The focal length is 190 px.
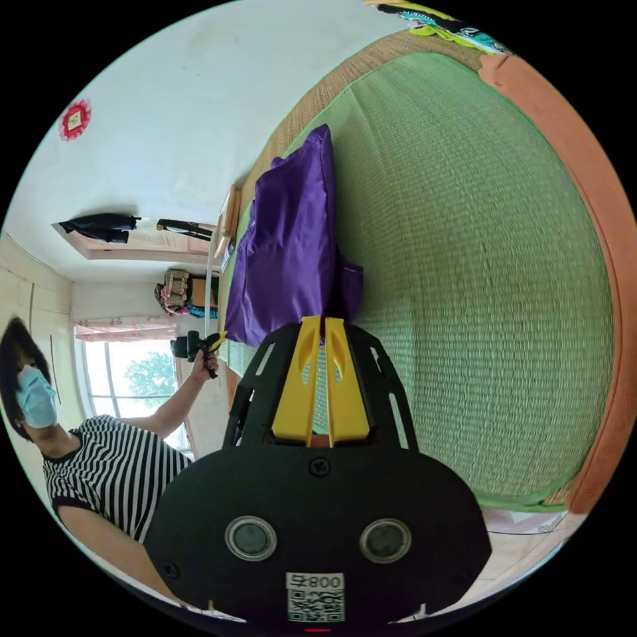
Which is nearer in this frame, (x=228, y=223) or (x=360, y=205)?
(x=360, y=205)

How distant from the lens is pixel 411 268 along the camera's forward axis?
0.224 metres

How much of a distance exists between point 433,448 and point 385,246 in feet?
0.955

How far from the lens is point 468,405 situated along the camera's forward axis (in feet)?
0.542

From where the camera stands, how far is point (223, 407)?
404.1 centimetres

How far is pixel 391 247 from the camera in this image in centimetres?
24.5

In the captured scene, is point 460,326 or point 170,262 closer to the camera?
point 460,326

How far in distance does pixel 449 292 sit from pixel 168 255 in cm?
339.4

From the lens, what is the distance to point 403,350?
0.779 feet

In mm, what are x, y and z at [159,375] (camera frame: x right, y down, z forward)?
(-3777, 1190, 3281)

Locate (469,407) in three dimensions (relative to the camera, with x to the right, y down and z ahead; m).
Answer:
(0.169, 0.096, 0.164)

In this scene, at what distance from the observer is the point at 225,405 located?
4.056 metres

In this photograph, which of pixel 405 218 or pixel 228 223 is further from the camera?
pixel 228 223

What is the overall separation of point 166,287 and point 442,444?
3.817 meters

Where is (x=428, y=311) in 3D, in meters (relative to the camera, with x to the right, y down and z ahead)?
(0.130, -0.016, 0.210)

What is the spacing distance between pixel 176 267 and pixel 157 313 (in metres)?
1.330

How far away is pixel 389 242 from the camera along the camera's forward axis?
0.810 ft

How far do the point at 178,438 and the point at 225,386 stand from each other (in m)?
1.925

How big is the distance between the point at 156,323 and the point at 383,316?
14.964 ft

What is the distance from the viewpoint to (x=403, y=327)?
0.777 ft

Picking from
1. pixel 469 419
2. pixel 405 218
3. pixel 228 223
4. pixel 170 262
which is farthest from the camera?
pixel 170 262

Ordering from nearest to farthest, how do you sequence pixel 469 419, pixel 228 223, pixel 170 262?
pixel 469 419 → pixel 228 223 → pixel 170 262

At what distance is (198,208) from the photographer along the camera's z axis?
4.026ft
